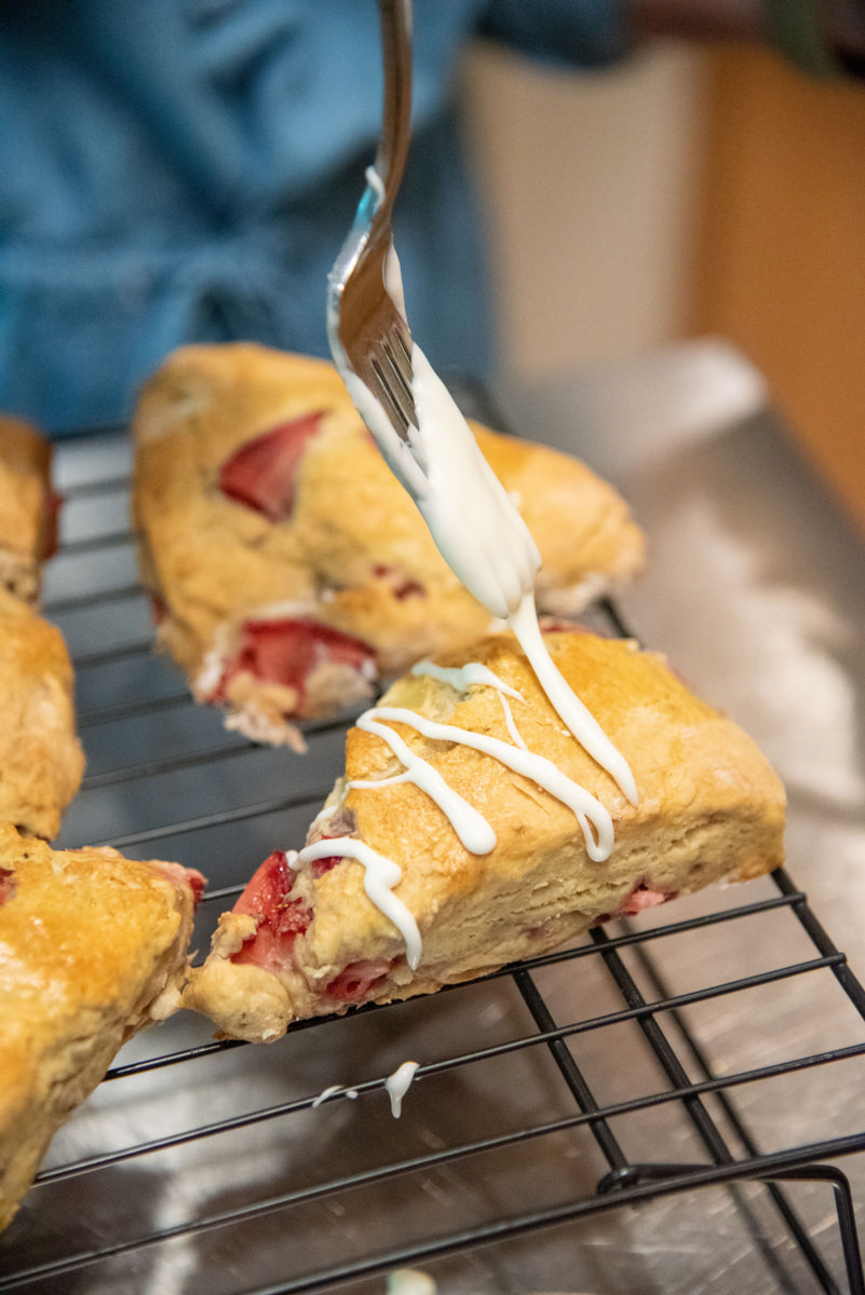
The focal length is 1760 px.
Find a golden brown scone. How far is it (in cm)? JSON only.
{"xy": [531, 827], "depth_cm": 29.3}
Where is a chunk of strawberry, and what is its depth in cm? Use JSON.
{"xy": [293, 652], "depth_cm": 36.0}
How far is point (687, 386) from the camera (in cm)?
47.3
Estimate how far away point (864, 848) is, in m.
0.347
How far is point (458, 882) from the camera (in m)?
0.288
